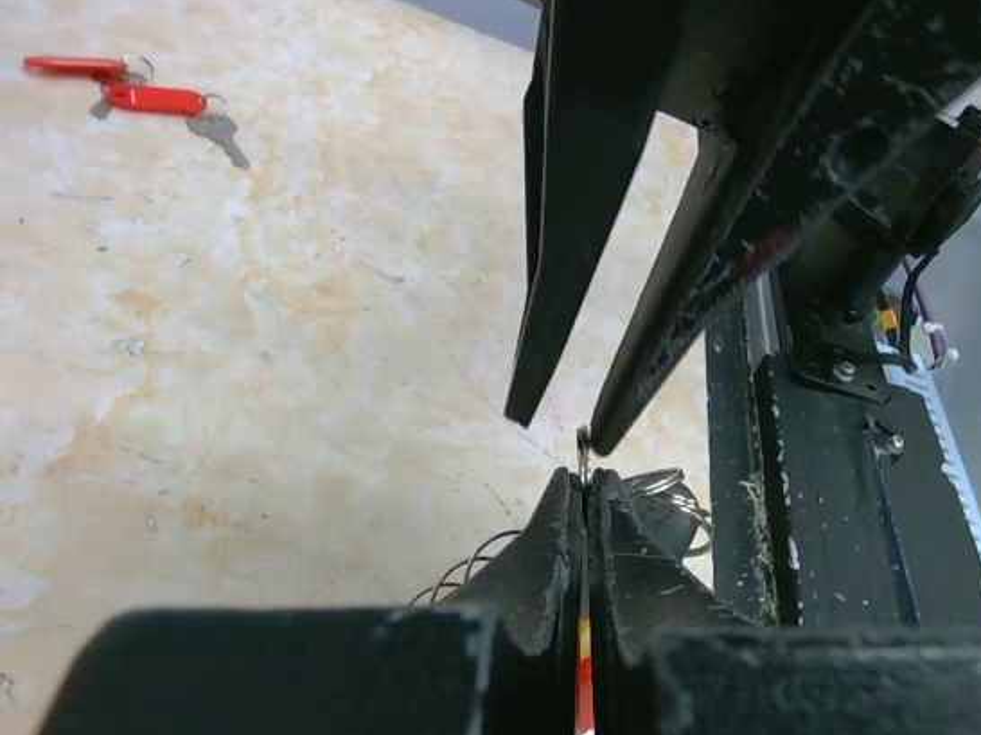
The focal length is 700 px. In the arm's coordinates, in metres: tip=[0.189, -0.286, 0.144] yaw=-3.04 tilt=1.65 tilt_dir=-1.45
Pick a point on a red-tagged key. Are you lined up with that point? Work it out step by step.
Red-tagged key: pixel (137, 99)
Where the gripper would land if lowered straight down: (588, 488)
Offset right in the image ≈ -0.236 m
Offset up in the image ≈ 0.300 m
Image right, in the arm's axes = (cos(yaw), sin(yaw)) = (cos(-3.04), sin(-3.04)) = (-0.995, -0.101)
Image up, in the arm's axes = (-sin(yaw), cos(yaw)) = (0.101, -0.995)
Move = offset right * image right + offset up * image up = -0.236 * (-0.995, -0.101) + 0.300 * (0.101, -0.995) = (0.265, -0.275) m
Goal = tip + move = (0.189, -0.286) + (0.265, -0.275) = (0.454, -0.561) m
Length of the move = sqrt(0.265^2 + (-0.275)^2) = 0.382 m
Lined up (within 0.02 m)? 0.382 >= 0.02, so no
